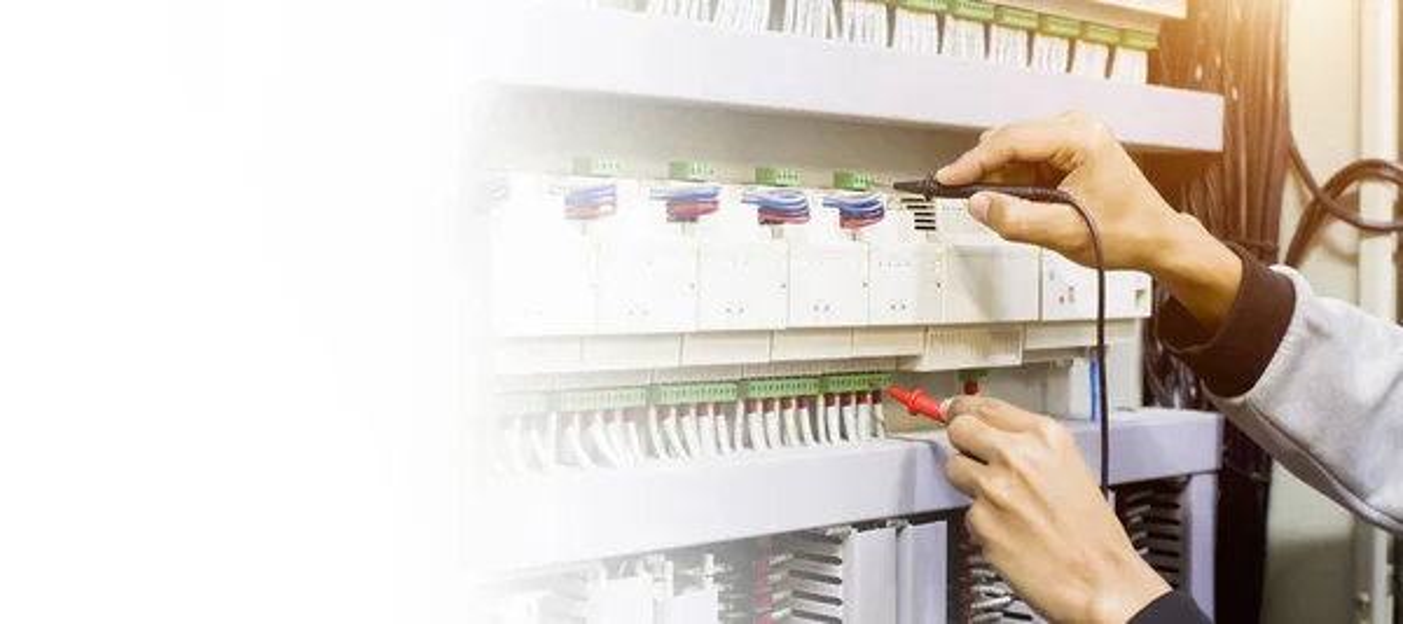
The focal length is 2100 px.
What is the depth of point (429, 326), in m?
1.212
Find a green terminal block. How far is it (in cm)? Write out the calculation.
Location: (602, 398)
Edges: (557, 403), (646, 396)
Size in the image = sqrt((646 - 557)**2 + (403 - 396)**2) = 89 px
True size ~ 5.5 cm
Distance = focal length * true size / size in the image = 2100 * 5.5 / 89 = 129.8 cm
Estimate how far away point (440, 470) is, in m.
1.200
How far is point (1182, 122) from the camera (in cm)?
159.4
